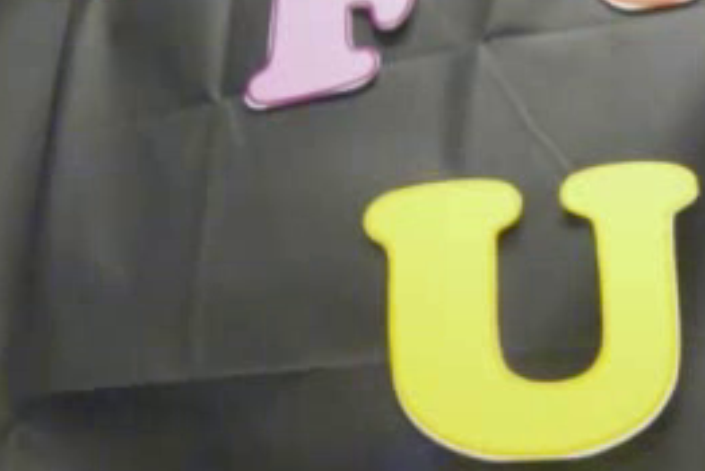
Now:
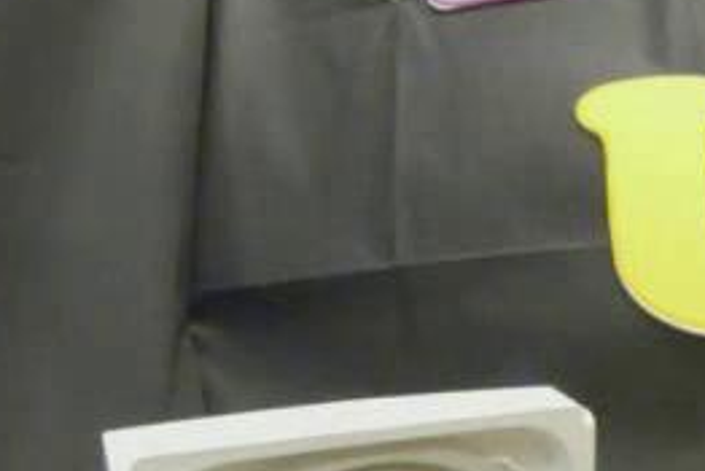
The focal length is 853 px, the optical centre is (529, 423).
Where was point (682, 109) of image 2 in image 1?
[467, 216]
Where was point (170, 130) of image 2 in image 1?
[6, 231]
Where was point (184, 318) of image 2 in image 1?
[7, 422]
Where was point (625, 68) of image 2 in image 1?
[418, 171]
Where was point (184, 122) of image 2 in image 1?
[21, 222]
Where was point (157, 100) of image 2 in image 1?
out of view
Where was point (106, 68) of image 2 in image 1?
out of view
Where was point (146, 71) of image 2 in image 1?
out of view
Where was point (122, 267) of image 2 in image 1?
out of view
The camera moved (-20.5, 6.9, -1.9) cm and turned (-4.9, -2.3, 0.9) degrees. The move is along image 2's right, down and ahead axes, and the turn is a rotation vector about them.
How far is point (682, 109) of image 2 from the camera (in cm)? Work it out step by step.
In image 1: (467, 216)
Lens distortion: too large to triangulate
Estimated depth ≈ 89.3 cm
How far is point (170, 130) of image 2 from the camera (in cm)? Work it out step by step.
In image 1: (6, 231)
Lens distortion: too large to triangulate
Estimated depth ≈ 100.7 cm
